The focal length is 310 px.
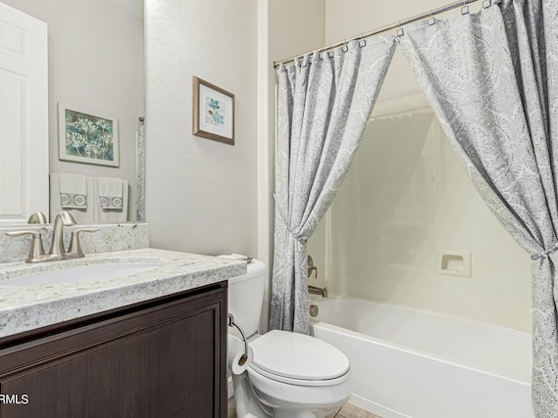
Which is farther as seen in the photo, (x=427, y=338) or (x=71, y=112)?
(x=427, y=338)

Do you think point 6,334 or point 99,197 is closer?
point 6,334

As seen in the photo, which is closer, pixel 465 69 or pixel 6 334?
pixel 6 334

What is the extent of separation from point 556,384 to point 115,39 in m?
2.07

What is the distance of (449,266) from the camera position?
2.09 metres

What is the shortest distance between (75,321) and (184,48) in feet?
4.38

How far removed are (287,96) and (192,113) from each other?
62cm

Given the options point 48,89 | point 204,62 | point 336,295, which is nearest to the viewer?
point 48,89

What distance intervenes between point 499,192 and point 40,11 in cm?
177

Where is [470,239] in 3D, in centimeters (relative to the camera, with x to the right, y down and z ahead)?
(123, 20, 203)

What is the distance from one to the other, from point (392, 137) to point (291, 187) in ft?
3.24

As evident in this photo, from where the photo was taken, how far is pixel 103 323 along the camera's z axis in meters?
0.61

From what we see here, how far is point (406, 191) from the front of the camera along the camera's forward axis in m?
2.23

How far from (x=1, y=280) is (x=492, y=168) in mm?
1644

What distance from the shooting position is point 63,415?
1.83 ft

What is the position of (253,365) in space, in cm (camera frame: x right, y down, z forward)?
(-10, 64, 127)

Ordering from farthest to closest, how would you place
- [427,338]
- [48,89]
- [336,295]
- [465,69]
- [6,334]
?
[336,295], [427,338], [465,69], [48,89], [6,334]

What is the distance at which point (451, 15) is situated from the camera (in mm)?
2097

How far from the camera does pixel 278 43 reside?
2.01 m

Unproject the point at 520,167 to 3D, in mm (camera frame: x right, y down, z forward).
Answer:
(924, -158, 1208)

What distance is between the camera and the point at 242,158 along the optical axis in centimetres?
185

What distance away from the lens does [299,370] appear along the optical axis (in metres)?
1.20

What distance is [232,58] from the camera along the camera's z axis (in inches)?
70.0
